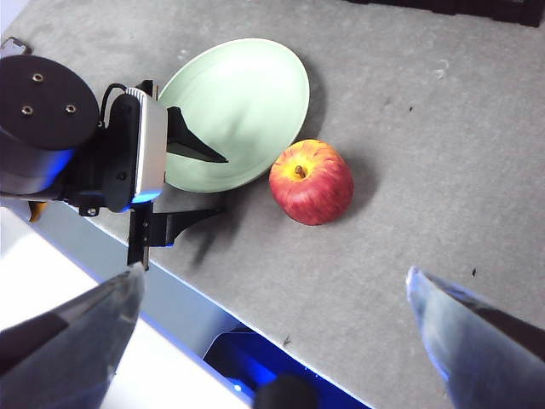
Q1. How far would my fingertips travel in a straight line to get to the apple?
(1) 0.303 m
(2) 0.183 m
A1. 2

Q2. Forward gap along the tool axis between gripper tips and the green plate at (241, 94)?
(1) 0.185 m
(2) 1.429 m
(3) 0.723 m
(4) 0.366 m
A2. 4

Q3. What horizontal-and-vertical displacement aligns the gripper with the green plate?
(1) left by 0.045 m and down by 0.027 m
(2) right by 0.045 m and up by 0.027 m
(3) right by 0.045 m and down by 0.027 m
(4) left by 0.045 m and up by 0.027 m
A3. 4

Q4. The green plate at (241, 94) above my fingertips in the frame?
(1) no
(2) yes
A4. 2

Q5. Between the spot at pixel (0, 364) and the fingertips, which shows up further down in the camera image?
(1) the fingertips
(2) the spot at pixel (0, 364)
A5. 2

